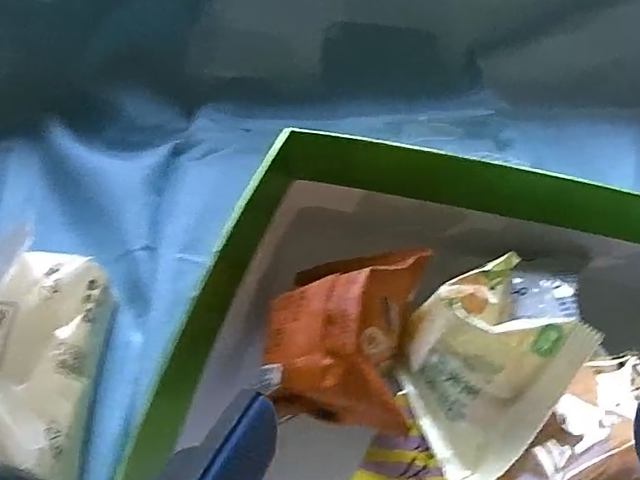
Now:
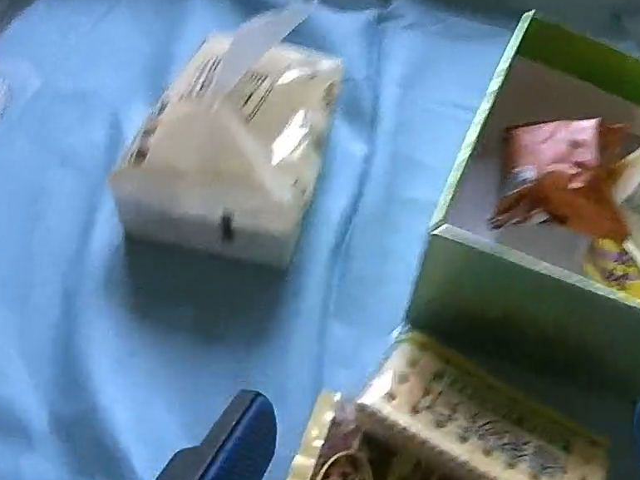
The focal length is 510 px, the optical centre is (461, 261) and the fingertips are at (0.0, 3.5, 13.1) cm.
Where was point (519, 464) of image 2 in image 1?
out of view
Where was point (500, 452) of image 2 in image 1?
out of view
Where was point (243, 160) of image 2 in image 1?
out of view
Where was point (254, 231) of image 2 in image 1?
[32, 476]
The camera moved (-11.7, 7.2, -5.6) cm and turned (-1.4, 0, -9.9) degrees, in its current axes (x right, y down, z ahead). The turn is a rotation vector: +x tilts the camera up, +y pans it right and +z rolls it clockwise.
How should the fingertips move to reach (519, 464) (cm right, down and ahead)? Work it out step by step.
Same point in image 1: out of view, so can't triangulate
Estimated depth ≈ 17.4 cm
Right of the camera ≈ 2.1 cm
Down from the camera ≈ 7.4 cm
From the fingertips = (right, down, depth) - fingertips = (2.1, 7.4, 17.4) - (0.0, 3.5, 13.1) = (2.1, 3.9, 4.3) cm
Between the fingers? no
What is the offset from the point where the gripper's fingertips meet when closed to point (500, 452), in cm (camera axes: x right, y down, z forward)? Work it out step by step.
Same point in image 1: out of view, so can't triangulate
Estimated depth ≈ 17.4 cm
Right of the camera ≈ 1.4 cm
Down from the camera ≈ 6.9 cm
From the fingertips = (right, down, depth) - fingertips = (1.4, 6.9, 17.4) - (0.0, 3.5, 13.1) = (1.4, 3.4, 4.3) cm
Between the fingers? no
